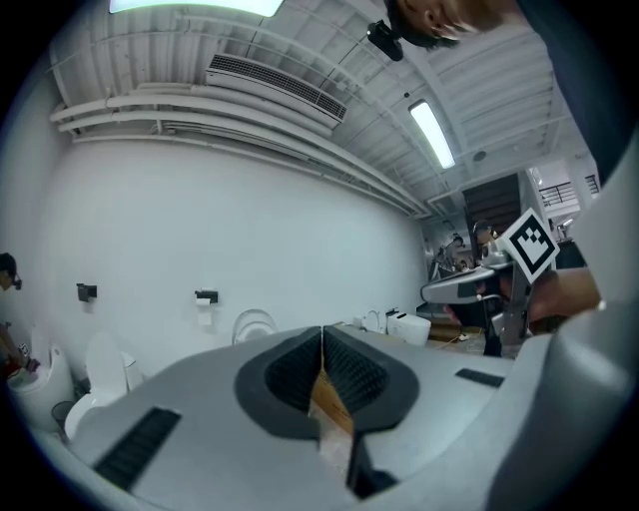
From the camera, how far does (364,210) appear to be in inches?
88.11

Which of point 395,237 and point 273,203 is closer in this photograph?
point 273,203

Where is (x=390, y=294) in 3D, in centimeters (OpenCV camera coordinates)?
(117.7, 65.7, 228.5)

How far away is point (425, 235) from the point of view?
3753 millimetres

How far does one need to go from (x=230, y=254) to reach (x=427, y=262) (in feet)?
14.317

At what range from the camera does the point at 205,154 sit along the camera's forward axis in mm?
1077

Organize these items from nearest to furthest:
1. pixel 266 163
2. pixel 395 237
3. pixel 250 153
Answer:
pixel 250 153 < pixel 266 163 < pixel 395 237

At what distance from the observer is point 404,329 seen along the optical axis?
5.913ft

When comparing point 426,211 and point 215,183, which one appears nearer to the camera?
point 215,183

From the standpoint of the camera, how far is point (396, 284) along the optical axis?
2431 mm

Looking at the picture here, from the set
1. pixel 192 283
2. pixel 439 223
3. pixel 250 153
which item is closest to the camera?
pixel 192 283

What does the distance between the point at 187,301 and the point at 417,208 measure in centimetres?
384.4

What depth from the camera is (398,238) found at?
2.727 meters

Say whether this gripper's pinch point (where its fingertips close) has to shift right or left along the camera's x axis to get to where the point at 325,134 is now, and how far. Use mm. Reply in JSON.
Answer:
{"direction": "right", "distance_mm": 61}

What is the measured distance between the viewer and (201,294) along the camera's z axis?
3.031 ft

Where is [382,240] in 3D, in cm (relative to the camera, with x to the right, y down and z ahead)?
(105.8, -24.6, 237.2)

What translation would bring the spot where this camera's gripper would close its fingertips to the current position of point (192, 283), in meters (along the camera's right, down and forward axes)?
(-0.982, 0.171, 0.838)

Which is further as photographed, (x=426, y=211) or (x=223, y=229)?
(x=426, y=211)

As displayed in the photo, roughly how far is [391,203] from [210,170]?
8.826 ft

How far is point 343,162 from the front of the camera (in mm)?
1591

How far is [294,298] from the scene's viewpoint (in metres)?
1.397

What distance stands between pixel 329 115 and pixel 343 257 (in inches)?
59.44

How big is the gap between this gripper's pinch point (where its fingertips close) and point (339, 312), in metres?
1.688

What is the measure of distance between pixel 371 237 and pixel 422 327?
1.469m

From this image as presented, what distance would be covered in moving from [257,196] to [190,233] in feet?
2.246

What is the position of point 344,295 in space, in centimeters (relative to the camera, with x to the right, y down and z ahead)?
(30.9, 48.9, 173.9)

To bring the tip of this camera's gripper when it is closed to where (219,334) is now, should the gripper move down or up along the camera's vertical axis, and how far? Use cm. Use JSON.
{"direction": "down", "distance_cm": 58.6}
